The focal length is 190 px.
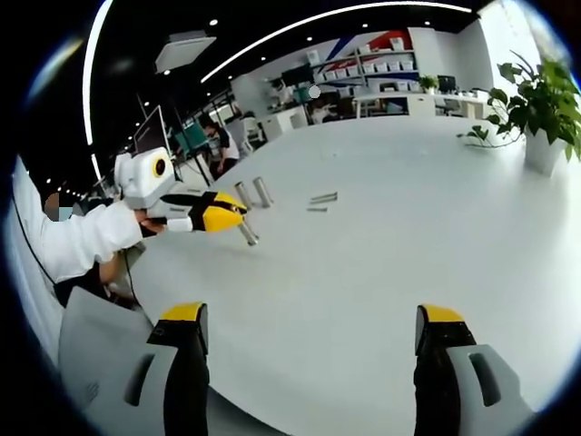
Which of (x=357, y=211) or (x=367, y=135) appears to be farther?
(x=367, y=135)

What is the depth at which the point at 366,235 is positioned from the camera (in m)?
0.259

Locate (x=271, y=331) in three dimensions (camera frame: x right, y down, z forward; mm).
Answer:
(-33, 119, 186)

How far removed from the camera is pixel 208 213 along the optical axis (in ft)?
0.684

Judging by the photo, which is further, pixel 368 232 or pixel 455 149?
pixel 455 149

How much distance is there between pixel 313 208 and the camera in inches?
13.81

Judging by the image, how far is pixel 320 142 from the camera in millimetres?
701

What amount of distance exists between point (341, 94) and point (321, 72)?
2.666ft

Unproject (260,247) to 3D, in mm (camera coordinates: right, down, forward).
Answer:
(-66, 41, 306)

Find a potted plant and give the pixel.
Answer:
(536, 108)

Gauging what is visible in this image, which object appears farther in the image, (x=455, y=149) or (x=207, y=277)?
(x=455, y=149)

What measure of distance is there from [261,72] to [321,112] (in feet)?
8.139

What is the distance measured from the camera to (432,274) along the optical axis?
17.6cm

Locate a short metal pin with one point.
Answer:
(246, 234)

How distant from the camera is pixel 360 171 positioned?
1.361 ft

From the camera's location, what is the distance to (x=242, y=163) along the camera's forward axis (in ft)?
2.590

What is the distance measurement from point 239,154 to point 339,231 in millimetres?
2502

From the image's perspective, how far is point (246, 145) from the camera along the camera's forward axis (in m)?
2.436

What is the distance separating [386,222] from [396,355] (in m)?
0.188
